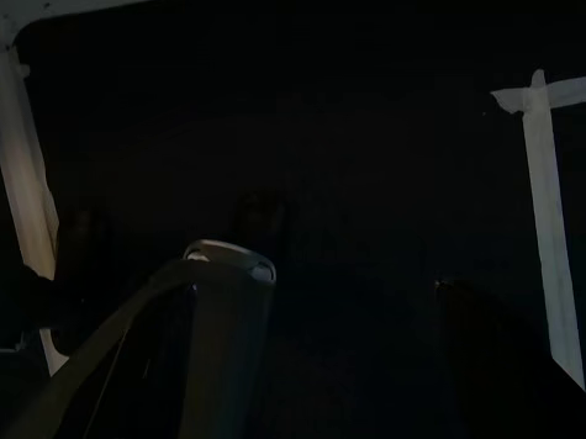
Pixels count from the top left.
the spot at (70, 37) camera depth: 615 mm
measured depth of the spot at (170, 149): 611 mm
which farther the spot at (163, 307) or the spot at (209, 155): the spot at (209, 155)
the spot at (296, 311) z-depth: 611 mm
the spot at (226, 139) depth estimate: 610 mm
